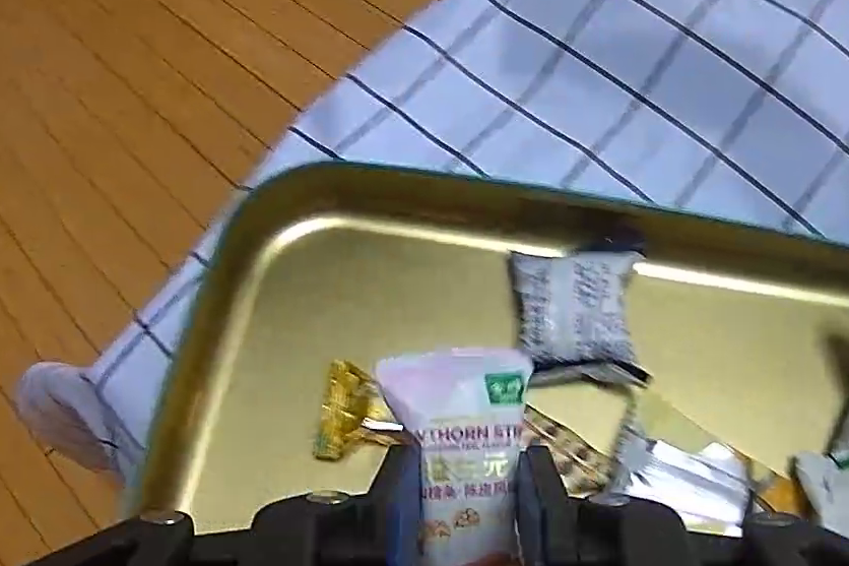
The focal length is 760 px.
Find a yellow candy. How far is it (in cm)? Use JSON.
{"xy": [342, 411], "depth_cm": 25.5}
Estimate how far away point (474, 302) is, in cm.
28.4
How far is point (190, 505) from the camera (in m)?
0.244
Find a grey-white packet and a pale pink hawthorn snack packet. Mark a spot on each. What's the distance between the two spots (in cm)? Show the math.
Grey-white packet: pixel (574, 309), depth ≈ 25.9 cm
Pale pink hawthorn snack packet: pixel (462, 439), depth ≈ 14.5 cm
Gap in the image plane ≈ 4.3 cm
Depth gap = 25.9 - 14.5 = 11.4 cm
Total distance = √(gap in the image plane² + depth gap²) = √(4.3² + 11.4²) = 12.2 cm
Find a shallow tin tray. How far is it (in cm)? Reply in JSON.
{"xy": [264, 276], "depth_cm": 28.7}
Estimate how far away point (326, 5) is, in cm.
76.3
